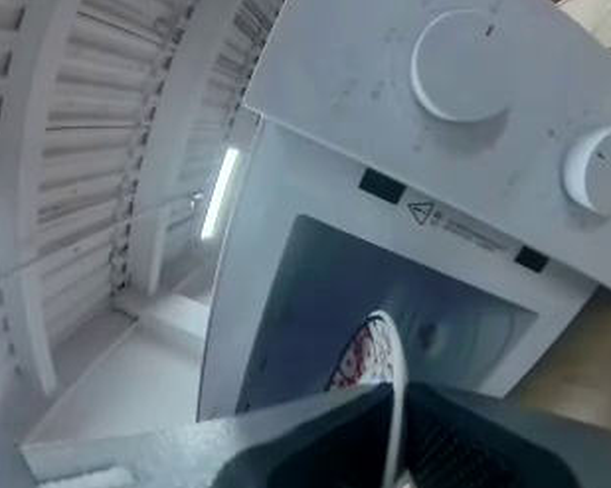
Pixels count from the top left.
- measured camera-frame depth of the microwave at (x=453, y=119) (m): 0.09
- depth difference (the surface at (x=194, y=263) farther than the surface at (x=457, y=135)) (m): 4.46
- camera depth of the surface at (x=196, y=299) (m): 4.01
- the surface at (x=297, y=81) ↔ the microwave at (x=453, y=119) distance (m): 0.06
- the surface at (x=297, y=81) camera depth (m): 0.10
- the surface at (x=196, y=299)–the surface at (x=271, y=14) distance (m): 3.86
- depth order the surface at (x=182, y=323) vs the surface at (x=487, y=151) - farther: surface at (x=182, y=323)
